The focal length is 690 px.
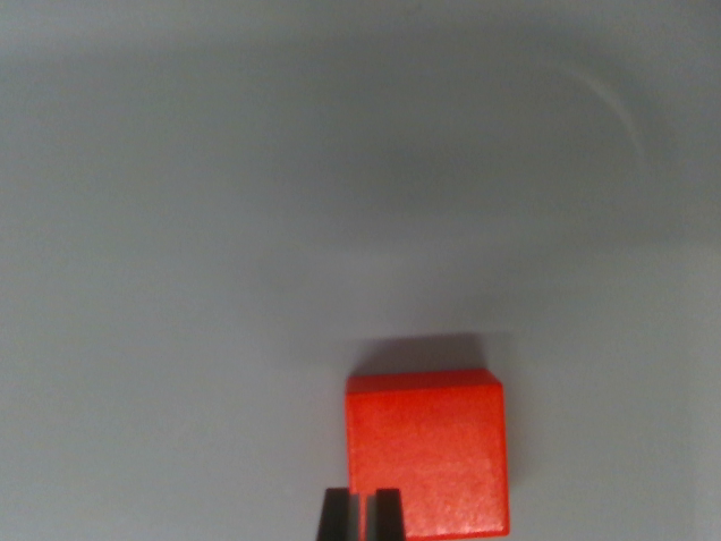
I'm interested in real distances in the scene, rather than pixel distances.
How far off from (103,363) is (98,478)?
0.035 metres

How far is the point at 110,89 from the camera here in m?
0.209

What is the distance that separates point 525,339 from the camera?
21.7 centimetres

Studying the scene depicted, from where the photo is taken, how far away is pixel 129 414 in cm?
21.5

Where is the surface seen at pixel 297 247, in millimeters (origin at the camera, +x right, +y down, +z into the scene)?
(-19, -7, 214)

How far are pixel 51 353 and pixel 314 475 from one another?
0.291 ft

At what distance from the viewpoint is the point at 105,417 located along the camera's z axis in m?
0.214

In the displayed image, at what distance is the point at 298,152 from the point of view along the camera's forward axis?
0.212 meters

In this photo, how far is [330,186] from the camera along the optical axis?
0.213 metres

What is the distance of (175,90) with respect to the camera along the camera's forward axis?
0.210m

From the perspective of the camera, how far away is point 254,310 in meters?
0.215

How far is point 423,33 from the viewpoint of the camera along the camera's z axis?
21.0cm

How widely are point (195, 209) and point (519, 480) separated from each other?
132 mm

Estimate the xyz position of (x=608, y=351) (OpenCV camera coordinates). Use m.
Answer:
(0.078, 0.025, 0.218)

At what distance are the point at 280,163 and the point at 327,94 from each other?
25mm

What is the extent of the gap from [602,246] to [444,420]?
7.4 cm

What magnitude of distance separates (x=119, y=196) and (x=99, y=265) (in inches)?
0.86

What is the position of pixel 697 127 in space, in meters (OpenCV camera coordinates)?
(0.103, -0.044, 0.213)
